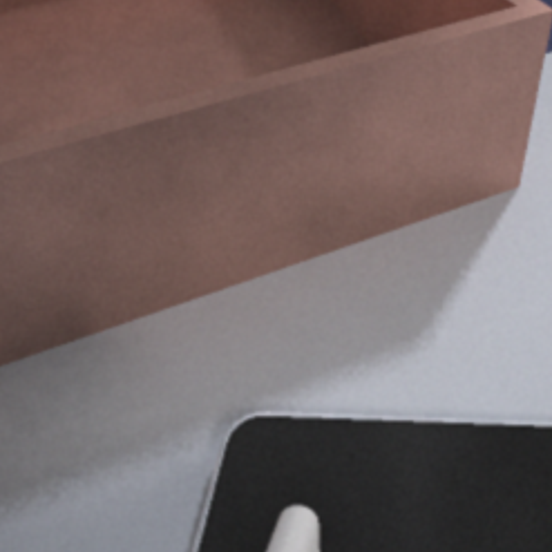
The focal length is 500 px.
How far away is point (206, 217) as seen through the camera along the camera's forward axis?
0.158 m

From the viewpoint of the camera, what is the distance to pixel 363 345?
0.147m

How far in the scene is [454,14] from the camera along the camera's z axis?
0.601 ft

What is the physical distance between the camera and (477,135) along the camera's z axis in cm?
16.2

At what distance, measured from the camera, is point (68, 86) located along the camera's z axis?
0.288m

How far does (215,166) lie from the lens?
149 mm

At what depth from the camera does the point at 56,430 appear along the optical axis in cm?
15.1

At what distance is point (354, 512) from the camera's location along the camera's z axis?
0.104m
